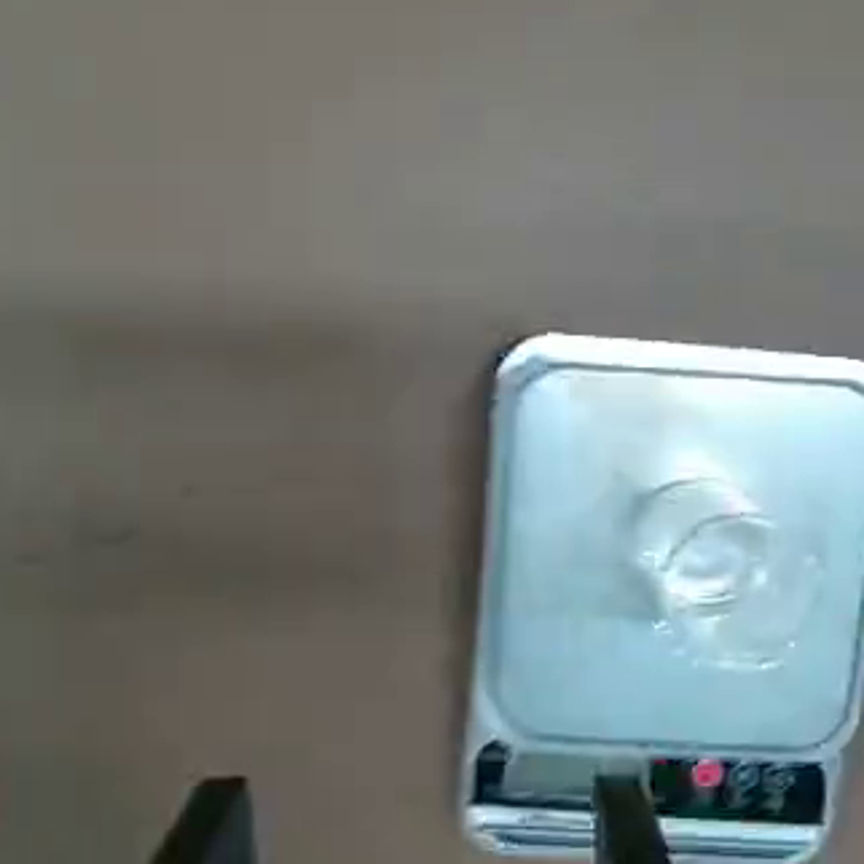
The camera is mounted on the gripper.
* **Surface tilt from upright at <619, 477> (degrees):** 88
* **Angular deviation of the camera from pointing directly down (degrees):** 9
